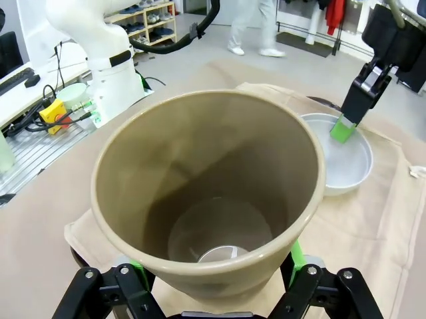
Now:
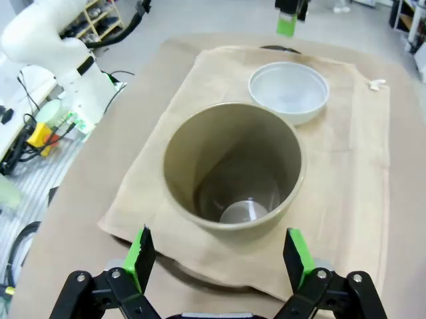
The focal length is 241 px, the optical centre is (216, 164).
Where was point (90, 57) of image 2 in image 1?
[128, 51]
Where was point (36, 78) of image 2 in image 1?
[73, 57]
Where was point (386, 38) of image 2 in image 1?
[423, 127]
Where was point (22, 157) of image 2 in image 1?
[30, 126]
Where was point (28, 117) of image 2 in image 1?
[50, 89]
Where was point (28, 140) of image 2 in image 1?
[40, 112]
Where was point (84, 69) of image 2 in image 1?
[118, 61]
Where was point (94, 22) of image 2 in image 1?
[149, 27]
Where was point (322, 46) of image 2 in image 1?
[370, 116]
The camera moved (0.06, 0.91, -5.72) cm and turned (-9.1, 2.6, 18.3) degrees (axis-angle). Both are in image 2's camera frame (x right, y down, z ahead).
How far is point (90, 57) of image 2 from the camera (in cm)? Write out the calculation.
In image 1: (128, 51)
Lens distortion: too large to triangulate
Depth by eye ≈ 50.2 cm
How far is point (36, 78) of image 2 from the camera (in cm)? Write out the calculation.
In image 1: (73, 57)
Lens distortion: too large to triangulate
Depth by eye ≈ 78.0 cm
